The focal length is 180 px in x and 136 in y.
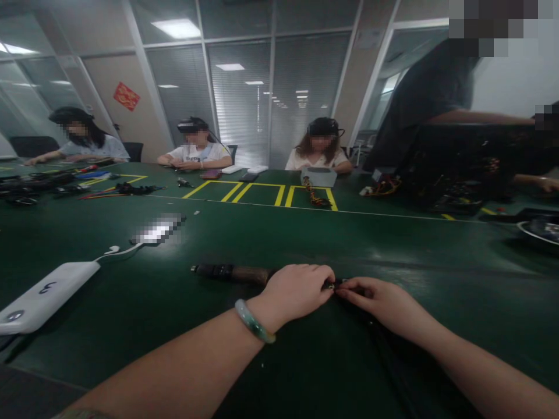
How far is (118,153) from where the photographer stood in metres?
1.465

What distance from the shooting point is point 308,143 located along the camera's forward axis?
1229 millimetres

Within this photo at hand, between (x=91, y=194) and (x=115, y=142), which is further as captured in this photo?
(x=115, y=142)

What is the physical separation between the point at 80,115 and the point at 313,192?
203.5 centimetres

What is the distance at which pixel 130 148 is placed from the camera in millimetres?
1548

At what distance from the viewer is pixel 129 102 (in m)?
2.489

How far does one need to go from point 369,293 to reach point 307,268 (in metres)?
0.128

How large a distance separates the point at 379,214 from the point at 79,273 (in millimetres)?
823

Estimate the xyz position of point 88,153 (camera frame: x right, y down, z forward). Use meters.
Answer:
(-1.649, -0.640, 1.360)

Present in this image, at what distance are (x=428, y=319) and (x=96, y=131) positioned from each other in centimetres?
233.0

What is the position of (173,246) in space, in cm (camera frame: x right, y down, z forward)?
(-27.0, 12.7, 43.0)

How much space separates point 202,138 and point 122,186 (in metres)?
0.784

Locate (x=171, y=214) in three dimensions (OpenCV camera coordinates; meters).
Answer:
(-0.339, 0.022, 0.529)

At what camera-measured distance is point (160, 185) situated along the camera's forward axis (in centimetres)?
80.4

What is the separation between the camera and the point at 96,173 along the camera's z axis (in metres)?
0.936

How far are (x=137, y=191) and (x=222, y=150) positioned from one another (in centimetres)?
79.2

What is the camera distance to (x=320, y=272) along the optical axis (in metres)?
0.310

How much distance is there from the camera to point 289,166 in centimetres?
135.5

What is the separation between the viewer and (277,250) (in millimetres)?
456
